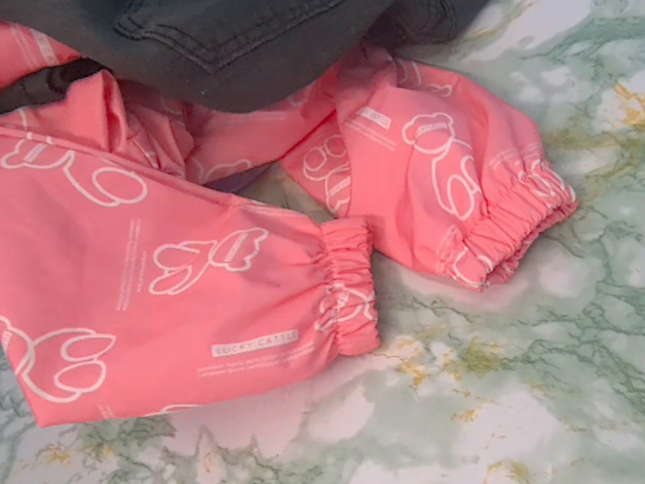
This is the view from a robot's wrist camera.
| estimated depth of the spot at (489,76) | 15.4in. |
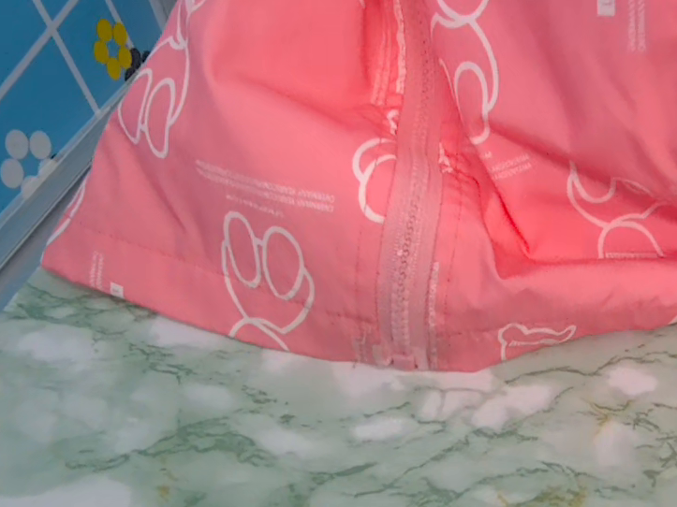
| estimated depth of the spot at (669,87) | 6.6in. |
